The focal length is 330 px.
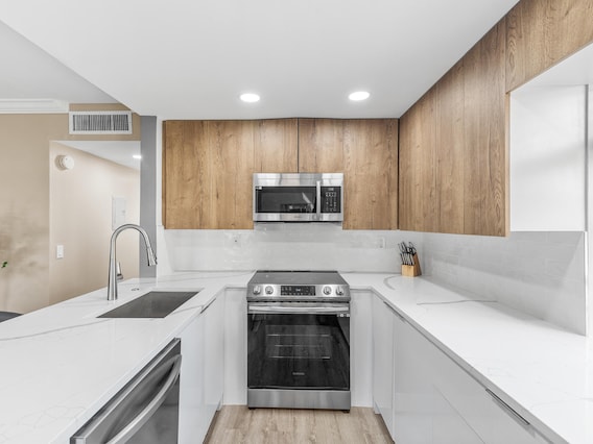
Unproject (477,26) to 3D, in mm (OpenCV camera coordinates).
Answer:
(789, -856, 1483)

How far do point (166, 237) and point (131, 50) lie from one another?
1.63 m

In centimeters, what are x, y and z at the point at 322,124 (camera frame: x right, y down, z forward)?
(21, -82, 278)

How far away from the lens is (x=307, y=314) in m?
2.33

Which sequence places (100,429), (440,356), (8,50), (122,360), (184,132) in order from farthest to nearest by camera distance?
1. (184,132)
2. (8,50)
3. (440,356)
4. (122,360)
5. (100,429)

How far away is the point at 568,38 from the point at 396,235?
208cm

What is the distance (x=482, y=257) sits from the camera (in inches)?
82.7

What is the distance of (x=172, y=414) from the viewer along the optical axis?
4.48ft

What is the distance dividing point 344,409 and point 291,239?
1.40 m

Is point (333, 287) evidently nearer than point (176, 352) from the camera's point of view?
No

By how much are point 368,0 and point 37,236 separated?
329 centimetres

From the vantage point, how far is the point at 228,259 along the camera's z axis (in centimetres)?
302

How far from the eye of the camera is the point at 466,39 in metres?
1.58

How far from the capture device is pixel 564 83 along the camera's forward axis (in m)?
1.34

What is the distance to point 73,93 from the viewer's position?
2.69 metres

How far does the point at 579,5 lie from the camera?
1045 millimetres

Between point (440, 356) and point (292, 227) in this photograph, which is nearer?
point (440, 356)

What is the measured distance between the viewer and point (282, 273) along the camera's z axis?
2.89 meters

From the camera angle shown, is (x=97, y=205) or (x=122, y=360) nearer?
(x=122, y=360)

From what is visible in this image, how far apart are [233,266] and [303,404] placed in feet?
4.19

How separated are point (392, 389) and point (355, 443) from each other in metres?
0.41

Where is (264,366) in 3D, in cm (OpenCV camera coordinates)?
(-23, 103, 236)

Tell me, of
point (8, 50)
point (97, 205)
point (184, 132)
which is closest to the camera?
point (8, 50)
